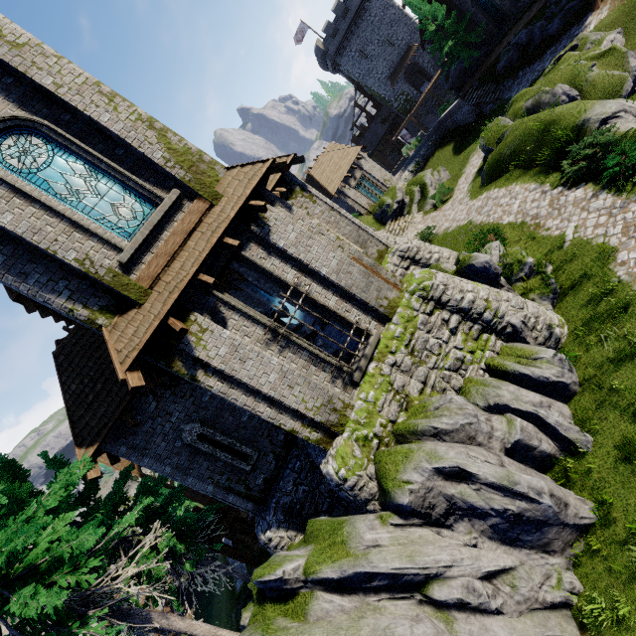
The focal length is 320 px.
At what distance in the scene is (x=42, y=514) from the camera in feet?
21.3

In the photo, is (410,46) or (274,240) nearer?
(274,240)

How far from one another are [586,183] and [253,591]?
18.5 m

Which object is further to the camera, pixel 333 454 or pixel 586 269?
pixel 586 269

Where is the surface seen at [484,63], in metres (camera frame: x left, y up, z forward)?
(-16.46, 25.21, 31.45)

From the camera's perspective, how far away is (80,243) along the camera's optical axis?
784 cm

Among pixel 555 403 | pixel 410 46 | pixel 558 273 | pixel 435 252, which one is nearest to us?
pixel 555 403

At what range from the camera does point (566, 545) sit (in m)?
7.27

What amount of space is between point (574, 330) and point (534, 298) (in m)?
1.81

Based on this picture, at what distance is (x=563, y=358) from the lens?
9203mm

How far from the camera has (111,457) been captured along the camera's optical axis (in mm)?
10789

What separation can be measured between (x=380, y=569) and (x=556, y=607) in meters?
3.97

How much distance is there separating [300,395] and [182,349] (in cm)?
332

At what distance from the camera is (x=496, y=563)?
7137 mm

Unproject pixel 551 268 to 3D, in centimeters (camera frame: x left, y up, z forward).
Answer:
(-895, 189, 1222)

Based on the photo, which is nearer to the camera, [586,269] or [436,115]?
[586,269]

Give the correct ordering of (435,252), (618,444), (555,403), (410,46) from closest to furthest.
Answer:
(618,444)
(555,403)
(435,252)
(410,46)

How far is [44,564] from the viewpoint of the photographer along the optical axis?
592 cm

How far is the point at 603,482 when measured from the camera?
25.0 feet

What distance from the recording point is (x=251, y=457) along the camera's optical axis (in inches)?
433

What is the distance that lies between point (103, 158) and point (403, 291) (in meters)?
9.26

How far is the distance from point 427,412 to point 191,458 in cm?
770

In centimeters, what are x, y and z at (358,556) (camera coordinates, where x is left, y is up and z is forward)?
(-91, -536, 716)
